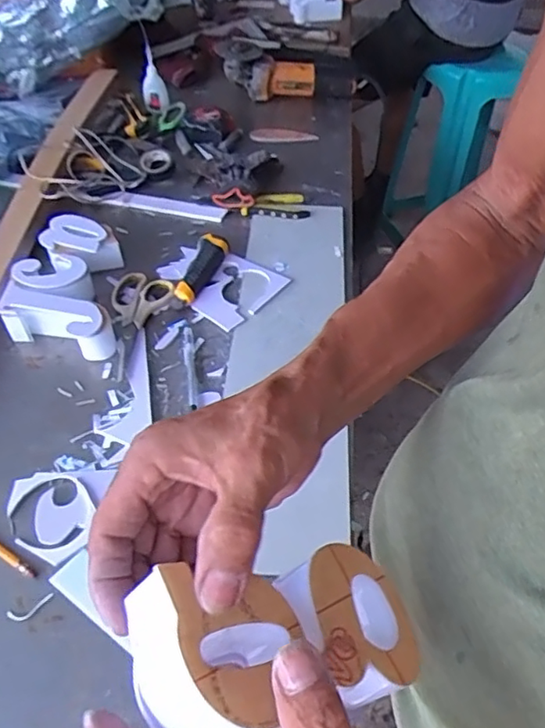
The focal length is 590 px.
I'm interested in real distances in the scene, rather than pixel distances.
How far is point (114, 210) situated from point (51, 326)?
275 mm

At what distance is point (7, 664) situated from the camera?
480 mm

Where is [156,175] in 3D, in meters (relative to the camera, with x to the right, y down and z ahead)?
(-0.185, -0.303, 0.983)

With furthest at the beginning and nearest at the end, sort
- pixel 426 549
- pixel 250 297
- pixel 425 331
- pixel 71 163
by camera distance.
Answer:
1. pixel 71 163
2. pixel 250 297
3. pixel 425 331
4. pixel 426 549

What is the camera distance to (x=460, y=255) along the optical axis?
1.261 feet

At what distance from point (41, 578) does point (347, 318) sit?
1.238ft

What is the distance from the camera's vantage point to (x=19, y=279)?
0.75 meters

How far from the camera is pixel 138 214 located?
36.77 inches

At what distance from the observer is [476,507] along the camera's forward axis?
0.29m

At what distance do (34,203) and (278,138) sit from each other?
467 millimetres

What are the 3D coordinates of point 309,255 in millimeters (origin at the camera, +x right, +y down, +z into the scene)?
(54, -155, 852)

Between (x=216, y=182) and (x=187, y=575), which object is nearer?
(x=187, y=575)

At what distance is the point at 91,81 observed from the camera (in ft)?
3.86

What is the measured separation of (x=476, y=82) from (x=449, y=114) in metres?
0.10

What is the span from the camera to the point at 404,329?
355mm

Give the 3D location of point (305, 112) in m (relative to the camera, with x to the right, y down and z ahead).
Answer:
(0.068, -0.502, 1.198)

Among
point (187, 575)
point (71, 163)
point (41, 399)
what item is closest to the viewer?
point (187, 575)

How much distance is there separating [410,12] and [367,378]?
1539 mm

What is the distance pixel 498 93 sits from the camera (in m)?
1.58

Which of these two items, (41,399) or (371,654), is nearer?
(371,654)

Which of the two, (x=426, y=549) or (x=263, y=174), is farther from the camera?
(x=263, y=174)

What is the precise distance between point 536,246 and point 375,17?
4.989ft

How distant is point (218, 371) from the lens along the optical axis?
27.63 inches
